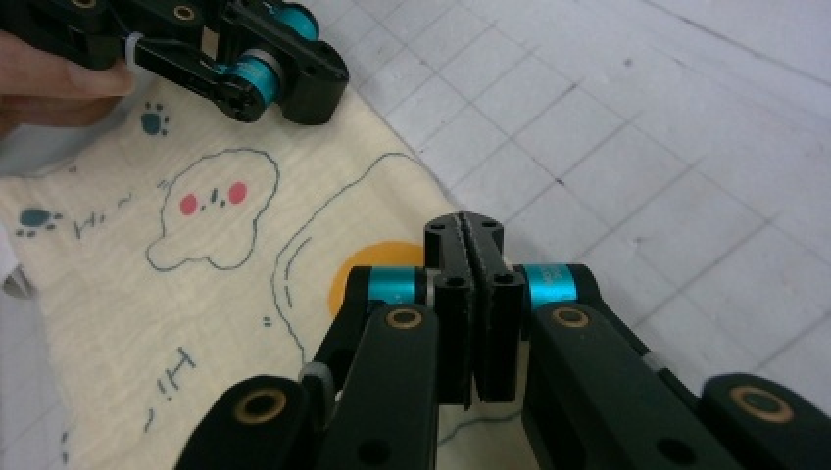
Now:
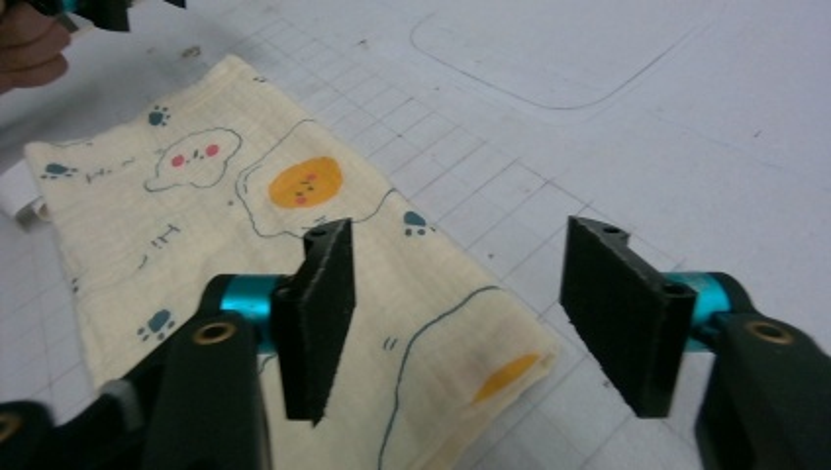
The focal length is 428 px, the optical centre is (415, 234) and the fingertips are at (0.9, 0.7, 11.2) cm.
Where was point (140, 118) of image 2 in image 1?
[130, 122]
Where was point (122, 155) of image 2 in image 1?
[116, 189]
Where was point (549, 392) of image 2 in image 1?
out of view
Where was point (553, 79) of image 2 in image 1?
out of view
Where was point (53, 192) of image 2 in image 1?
[35, 257]
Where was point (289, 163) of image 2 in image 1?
[357, 241]
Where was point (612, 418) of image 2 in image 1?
out of view
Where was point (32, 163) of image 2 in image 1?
[4, 212]
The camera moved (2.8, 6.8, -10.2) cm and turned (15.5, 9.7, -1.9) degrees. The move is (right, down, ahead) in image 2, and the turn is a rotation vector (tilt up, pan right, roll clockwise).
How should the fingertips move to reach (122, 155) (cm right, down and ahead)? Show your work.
Match in image 1: (116, 189)
Lens distortion: small
Without the rotation = (116, 189) rotated by (-15.5, -9.7, 1.9) degrees = (-10, 295)
Disparity in y = 295 - 155 = 140 px
Pixels from centre = 295 - 234 = 61 px
Depth = (focal length * move down - pixels from centre * move ahead) / disparity = (428 * 6.8 - 61 * (-10.2)) / 140 = (2910.4 - (-622.2)) / 140 = 3532.6 / 140 = 25.2 cm
Right of the camera ≈ -17.4 cm
Down from the camera ≈ -4.7 cm
From the fingertips = (right, down, depth) - fingertips = (-17.4, -4.7, 25.2) - (0.9, 0.7, 11.2) = (-18.3, -5.4, 14.0) cm
Between the fingers? no
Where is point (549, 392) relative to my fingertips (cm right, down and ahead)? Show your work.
Match in image 1: out of view, so can't triangulate
Depth ≈ 13.0 cm
Right of the camera = (x - centre x) * depth / focal length = (549 - 415) * 13.0 / 428 = 4.1 cm
Down from the camera = (y - centre y) * depth / focal length = (392 - 234) * 13.0 / 428 = 4.8 cm
From the fingertips = (right, down, depth) - fingertips = (4.1, 4.8, 13.0) - (0.9, 0.7, 11.2) = (3.2, 4.1, 1.8) cm
Between the fingers? no
